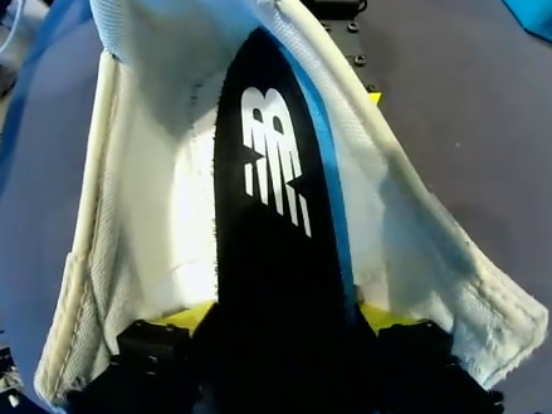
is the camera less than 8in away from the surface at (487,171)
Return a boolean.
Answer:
true
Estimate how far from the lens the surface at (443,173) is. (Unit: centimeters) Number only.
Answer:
13.2
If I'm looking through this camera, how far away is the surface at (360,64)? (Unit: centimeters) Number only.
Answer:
10.2
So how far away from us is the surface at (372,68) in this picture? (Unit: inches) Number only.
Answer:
5.7
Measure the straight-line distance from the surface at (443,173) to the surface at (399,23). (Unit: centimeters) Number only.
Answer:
12.1
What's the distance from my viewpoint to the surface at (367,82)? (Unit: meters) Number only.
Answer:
0.100
